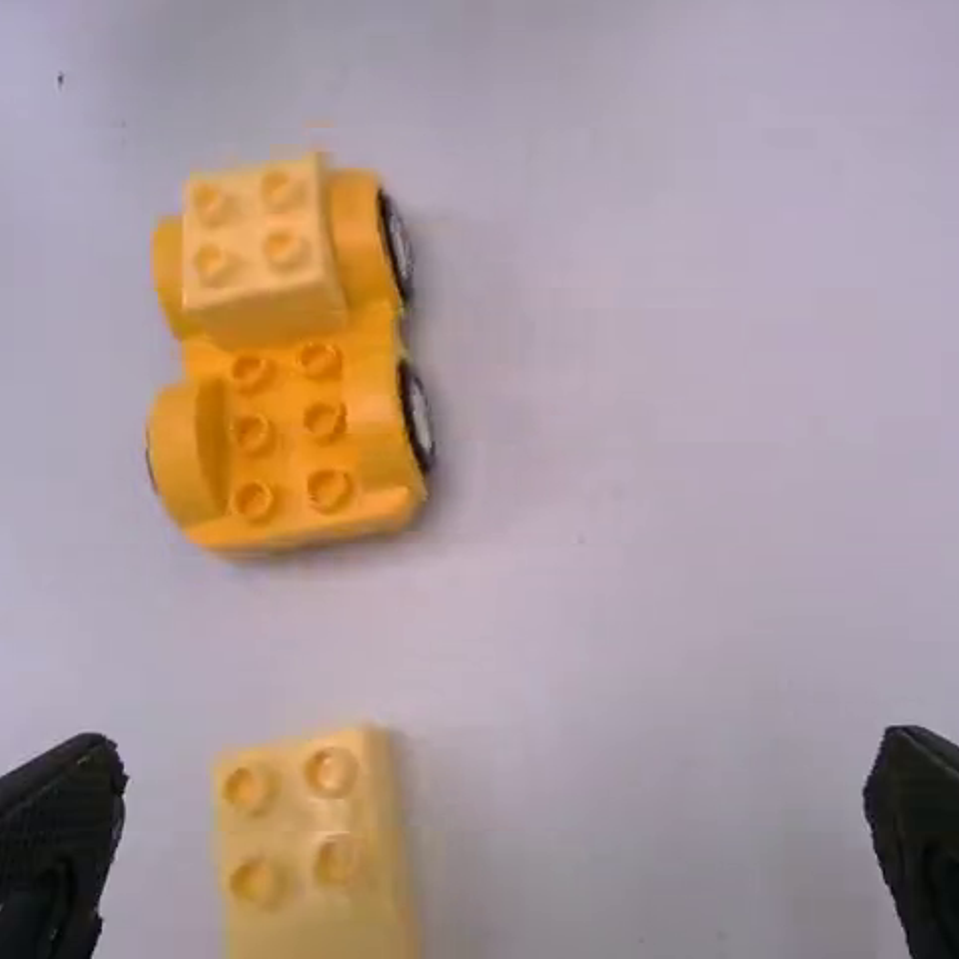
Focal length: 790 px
The displacement from the fingertips to the pale yellow block in the end-effector frame is 0.053 meters left, 0.041 meters up and 0.106 meters forward.
The TCP must translate sideways to align with the yellow brick, by 0.035 meters left.
In the pointing direction, the distance still to close between the jaws and the yellow brick is 0.031 meters.
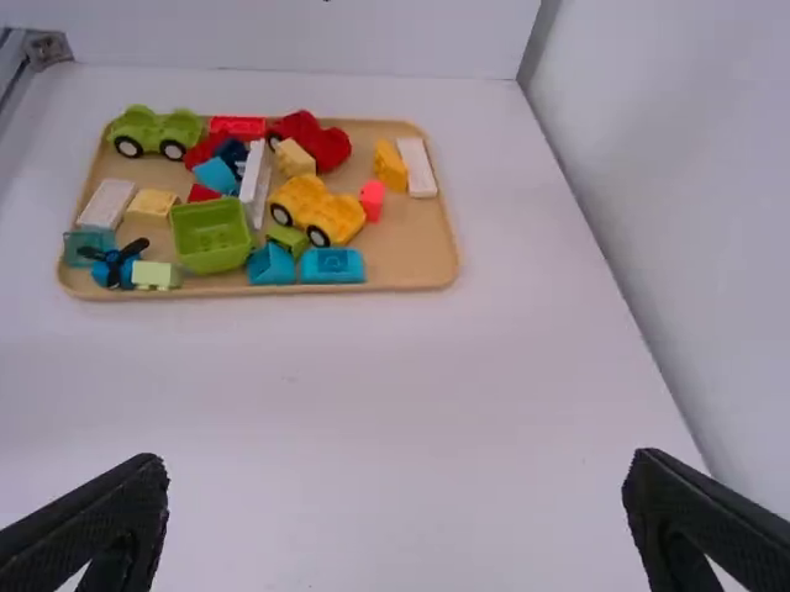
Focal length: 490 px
The TCP must translate sideways to align with the green open box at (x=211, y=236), by 0.181 meters left.
In the pointing direction, the distance still to close between the jaws and the green open box is 0.377 meters.
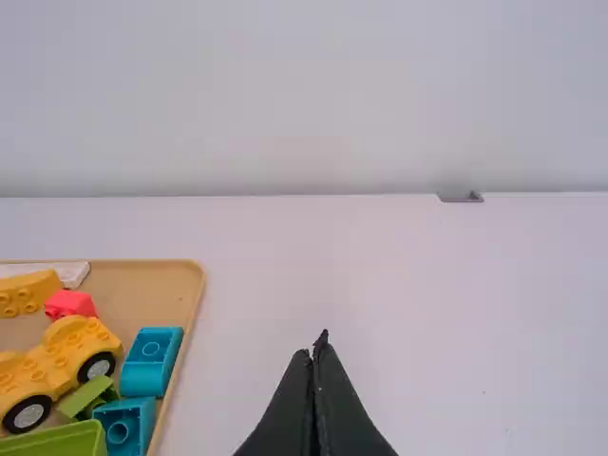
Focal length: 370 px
The TCP must translate sideways to align with the small green block at (x=90, y=397), by 0.152 meters left.
In the pointing direction, the distance still to close between the jaws and the yellow curved block at (x=28, y=292) is 0.215 meters.
